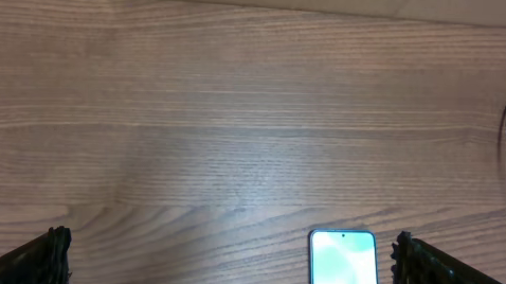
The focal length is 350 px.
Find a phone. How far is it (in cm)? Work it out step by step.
Location: (343, 251)
Edge pixels: (310, 275), (376, 275)
Size in pixels = 376 - 310 = 66 px
Real size ≈ 7.5 cm
Distance from the camera = focal length × real size / size in pixels = 350 × 7.5 / 66 = 39.8 cm
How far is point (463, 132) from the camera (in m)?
0.446
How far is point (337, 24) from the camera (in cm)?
46.1
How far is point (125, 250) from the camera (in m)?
0.357
